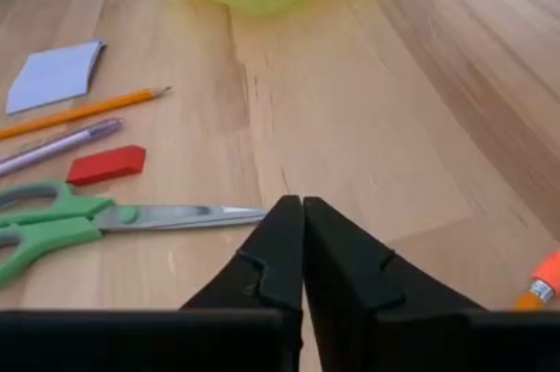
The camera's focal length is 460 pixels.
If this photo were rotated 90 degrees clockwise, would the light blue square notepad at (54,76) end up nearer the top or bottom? top
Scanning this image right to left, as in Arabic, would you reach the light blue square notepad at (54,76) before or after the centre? after
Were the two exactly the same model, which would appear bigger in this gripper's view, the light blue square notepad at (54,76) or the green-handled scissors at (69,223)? the green-handled scissors
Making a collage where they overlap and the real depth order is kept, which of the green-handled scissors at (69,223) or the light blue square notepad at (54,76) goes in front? the green-handled scissors
